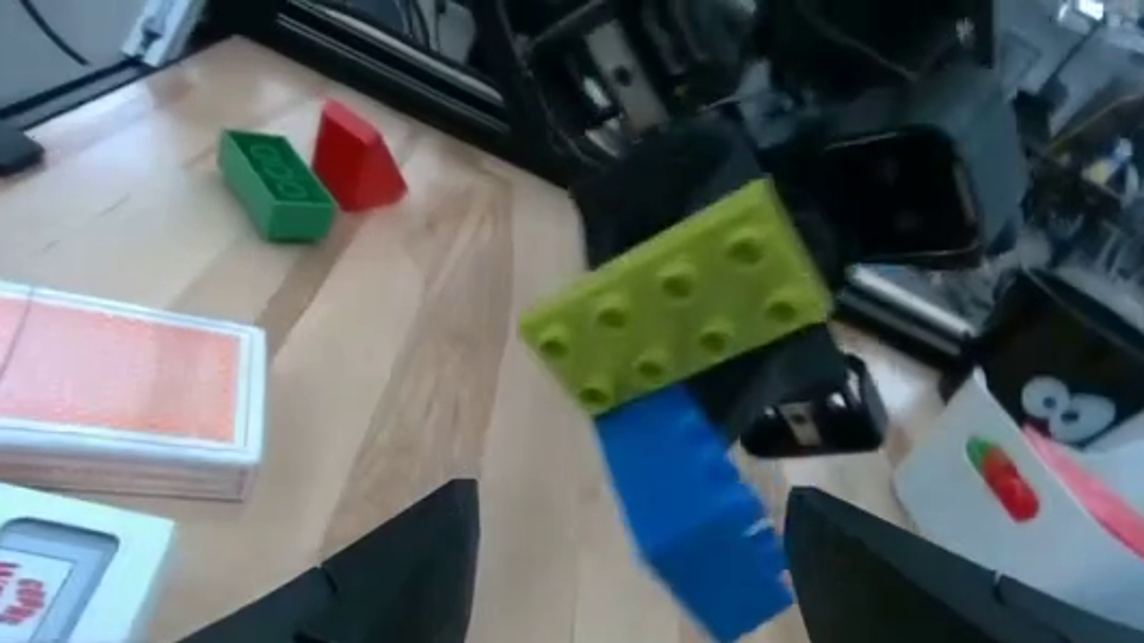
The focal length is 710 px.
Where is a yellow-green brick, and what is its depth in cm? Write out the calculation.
Location: (713, 288)
Opposite edges: (558, 376), (802, 243)
Size in the image = √((802 − 558)² + (376 − 243)²) = 278 px
Real size ≈ 6.1 cm
Depth = focal length × real size / size in the image = 710 × 6.1 / 278 = 15.6 cm
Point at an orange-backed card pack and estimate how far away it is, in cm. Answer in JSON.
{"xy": [57, 389], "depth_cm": 20.0}
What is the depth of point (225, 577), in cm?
20.1
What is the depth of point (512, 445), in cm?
29.9
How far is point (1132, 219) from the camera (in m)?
4.247
